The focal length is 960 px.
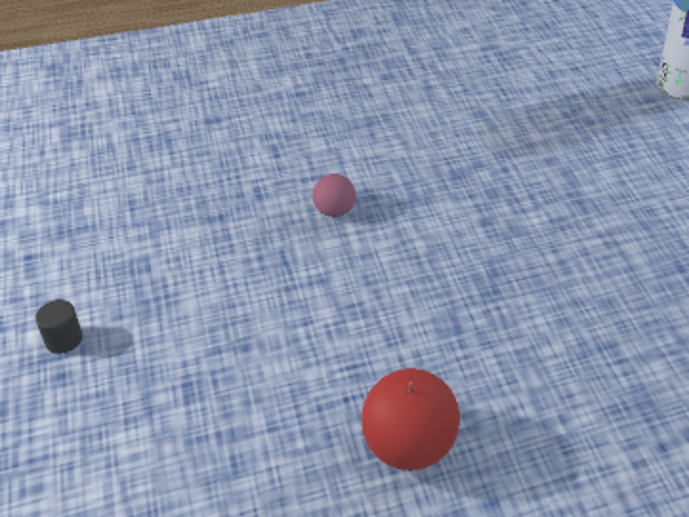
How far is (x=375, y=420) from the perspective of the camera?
26.82 inches

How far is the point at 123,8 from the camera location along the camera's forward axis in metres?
2.751

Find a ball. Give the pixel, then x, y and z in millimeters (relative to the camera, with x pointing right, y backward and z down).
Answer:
(334, 195), at (-8, -867, -57)

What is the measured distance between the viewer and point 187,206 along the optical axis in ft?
3.000

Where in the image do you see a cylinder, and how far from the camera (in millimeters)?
(60, 327), 782 millimeters

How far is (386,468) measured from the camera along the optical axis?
2.350 ft

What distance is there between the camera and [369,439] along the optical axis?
690mm

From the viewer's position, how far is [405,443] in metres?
0.672

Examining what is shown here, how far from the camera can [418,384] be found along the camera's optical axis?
0.685 meters
